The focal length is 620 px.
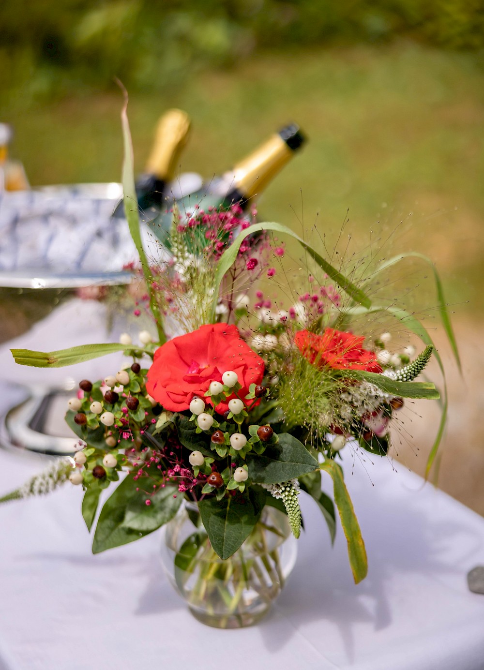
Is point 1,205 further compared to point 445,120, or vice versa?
point 445,120

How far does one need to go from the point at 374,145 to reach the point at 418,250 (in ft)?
10.3

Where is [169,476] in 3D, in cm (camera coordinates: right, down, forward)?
(-5, 10, 44)

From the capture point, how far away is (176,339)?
1.42 ft

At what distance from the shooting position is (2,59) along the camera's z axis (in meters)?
3.75

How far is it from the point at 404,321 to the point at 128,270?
0.25 meters

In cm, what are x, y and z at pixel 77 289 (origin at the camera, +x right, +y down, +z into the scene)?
(-18, -5, 69)

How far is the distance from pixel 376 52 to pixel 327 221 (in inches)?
65.9

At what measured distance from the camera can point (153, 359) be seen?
46 centimetres

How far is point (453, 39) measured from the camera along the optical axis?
385cm

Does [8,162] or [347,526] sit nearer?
[347,526]

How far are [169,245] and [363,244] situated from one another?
15 cm

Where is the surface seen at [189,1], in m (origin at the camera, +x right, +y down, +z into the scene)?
(-0.33, -2.12, 3.95)

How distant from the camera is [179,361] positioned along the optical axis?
43cm

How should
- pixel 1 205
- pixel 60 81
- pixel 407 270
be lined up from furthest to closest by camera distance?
pixel 60 81 > pixel 1 205 > pixel 407 270

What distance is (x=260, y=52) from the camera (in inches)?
159

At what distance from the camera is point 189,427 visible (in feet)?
1.42

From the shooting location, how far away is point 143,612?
549 millimetres

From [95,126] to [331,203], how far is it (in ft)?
5.11

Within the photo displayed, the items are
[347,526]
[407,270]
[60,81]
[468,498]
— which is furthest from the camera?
[60,81]

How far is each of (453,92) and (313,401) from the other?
3.77 metres

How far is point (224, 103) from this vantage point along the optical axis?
3736 mm

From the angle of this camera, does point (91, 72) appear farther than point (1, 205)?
Yes
